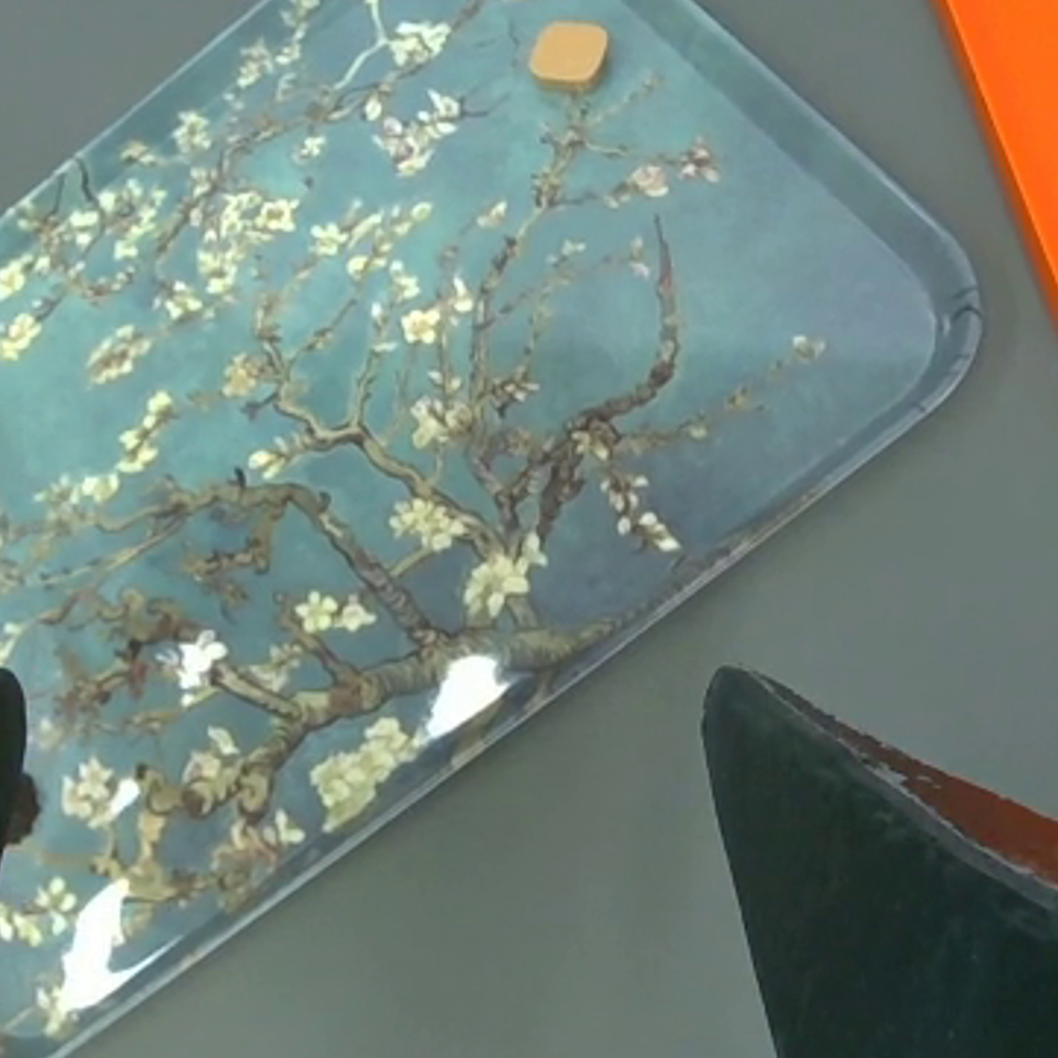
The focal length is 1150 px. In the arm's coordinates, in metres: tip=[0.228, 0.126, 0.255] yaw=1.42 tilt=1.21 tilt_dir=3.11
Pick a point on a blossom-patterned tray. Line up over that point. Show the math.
Blossom-patterned tray: at (394, 364)
Spot straight below the gripper: (602, 824)
Gap right in the picture: about -0.066 m
Gap up in the picture: about 0.168 m
Picture right, in the arm's axes = (cos(yaw), sin(yaw)) = (cos(1.42), sin(1.42)) = (0.150, 0.989)
Picture up, in the arm's axes = (-sin(yaw), cos(yaw)) = (-0.989, 0.150)
Move = gap right * picture right + gap up * picture up = -0.066 * (0.150, 0.989) + 0.168 * (-0.989, 0.150) = (-0.176, -0.040) m
Goal = tip + move = (0.228, 0.126) + (-0.176, -0.040) = (0.052, 0.086) m
Distance to move = sqrt((-0.176)^2 + (-0.040)^2) = 0.180 m
Lined up before moving (within 0.02 m)? 0.180 >= 0.02, so no
